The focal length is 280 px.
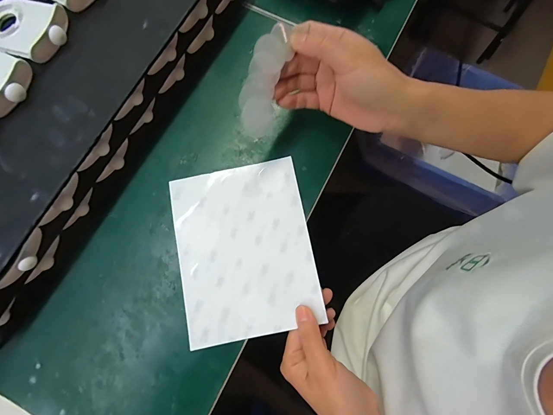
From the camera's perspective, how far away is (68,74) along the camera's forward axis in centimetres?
26.9

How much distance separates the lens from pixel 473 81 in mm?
1123

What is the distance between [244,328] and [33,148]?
25.8 cm

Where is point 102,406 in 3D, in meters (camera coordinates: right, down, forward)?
(-0.167, 0.191, 0.273)

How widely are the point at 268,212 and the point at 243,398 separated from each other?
3.685ft

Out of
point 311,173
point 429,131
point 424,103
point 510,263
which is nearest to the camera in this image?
point 510,263

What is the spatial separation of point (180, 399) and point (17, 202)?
23.4cm

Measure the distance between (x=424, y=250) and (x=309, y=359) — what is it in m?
0.213

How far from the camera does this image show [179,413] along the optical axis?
0.270 meters

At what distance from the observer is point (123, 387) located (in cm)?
27.5

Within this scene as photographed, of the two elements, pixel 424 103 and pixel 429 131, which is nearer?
pixel 424 103

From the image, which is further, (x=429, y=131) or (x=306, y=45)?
(x=429, y=131)

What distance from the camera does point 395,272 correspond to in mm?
376

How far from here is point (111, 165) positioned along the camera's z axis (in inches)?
11.83

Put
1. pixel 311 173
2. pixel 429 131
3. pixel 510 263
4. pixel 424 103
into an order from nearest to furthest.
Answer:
pixel 510 263 → pixel 424 103 → pixel 429 131 → pixel 311 173

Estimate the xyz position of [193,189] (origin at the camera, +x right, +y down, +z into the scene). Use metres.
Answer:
(-0.090, -0.019, 0.308)

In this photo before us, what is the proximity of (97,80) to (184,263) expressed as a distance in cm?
19.2

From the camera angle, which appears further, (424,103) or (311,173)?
(311,173)

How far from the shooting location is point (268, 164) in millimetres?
311

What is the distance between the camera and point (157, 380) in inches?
10.87

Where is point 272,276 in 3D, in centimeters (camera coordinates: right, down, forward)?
(-0.4, 7.0, 28.7)

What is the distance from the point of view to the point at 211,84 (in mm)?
337
